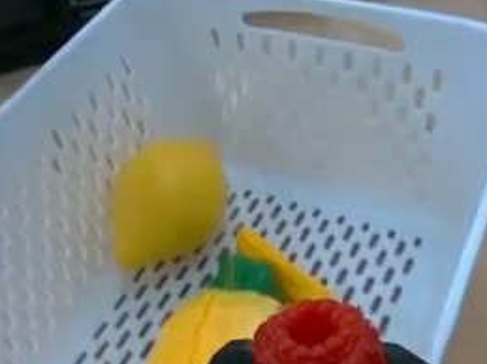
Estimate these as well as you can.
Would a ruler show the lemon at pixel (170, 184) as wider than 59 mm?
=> no
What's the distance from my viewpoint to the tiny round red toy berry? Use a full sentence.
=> From the lens, the tiny round red toy berry is about 101 mm away.
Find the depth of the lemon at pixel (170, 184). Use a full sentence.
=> Seen from the camera, the lemon at pixel (170, 184) lies at a depth of 229 mm.
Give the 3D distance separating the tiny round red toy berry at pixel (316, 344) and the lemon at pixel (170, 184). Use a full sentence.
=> From the tiny round red toy berry at pixel (316, 344) to the lemon at pixel (170, 184) it is 141 mm.
